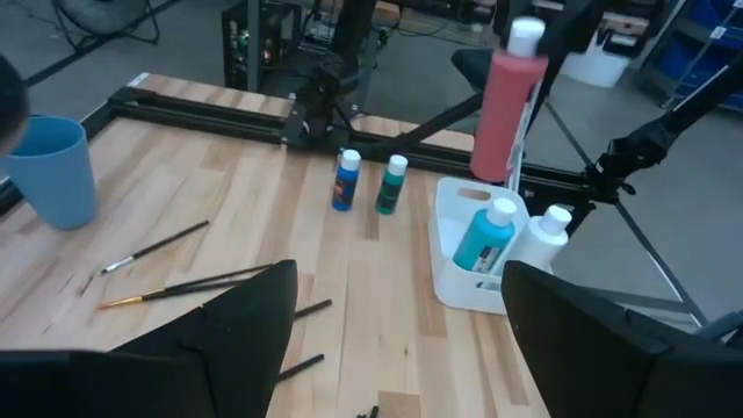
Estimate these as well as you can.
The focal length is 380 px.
fingertips to the red bottle at (x=517, y=65): 283 millimeters
the small blue bottle at (x=491, y=230) left/right from fingers: Right by 121 millimeters
offset to the white cap at (x=527, y=27), gripper frame: Right by 116 millimeters, up by 94 millimeters, forward by 248 millimeters
